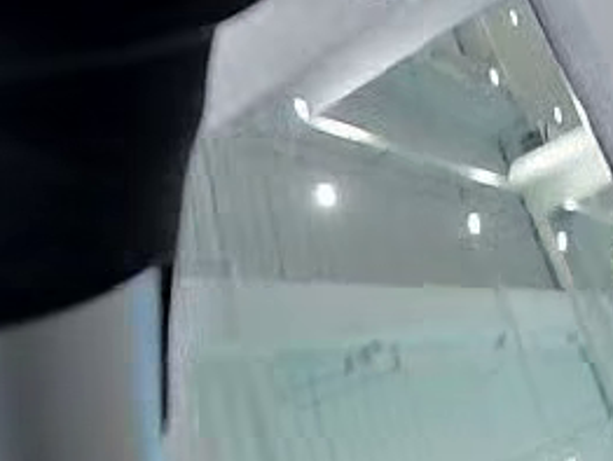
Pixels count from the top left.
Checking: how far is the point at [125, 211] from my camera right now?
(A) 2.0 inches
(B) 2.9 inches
(B)
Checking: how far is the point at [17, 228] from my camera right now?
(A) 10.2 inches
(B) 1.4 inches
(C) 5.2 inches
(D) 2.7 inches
(D)
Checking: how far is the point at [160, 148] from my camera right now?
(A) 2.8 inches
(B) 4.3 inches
(A)
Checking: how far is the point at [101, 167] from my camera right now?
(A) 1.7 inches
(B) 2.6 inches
(B)
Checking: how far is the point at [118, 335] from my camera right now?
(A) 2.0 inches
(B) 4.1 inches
(B)
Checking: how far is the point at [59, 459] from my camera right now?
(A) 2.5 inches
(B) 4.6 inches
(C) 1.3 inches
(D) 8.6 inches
(B)
